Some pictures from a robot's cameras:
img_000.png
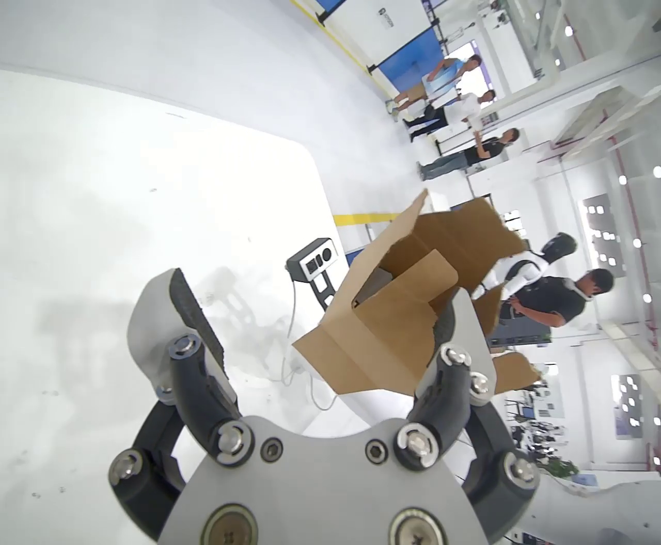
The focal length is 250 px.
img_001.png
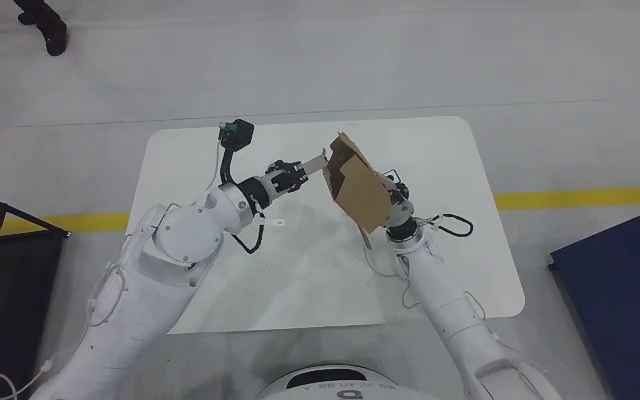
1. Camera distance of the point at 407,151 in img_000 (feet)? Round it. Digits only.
14
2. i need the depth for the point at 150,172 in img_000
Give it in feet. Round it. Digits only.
1
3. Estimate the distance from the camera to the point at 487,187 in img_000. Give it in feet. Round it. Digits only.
20
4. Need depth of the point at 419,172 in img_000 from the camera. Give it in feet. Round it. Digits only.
15
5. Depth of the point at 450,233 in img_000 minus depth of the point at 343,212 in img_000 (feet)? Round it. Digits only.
-7
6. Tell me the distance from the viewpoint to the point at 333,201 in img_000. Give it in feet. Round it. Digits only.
7
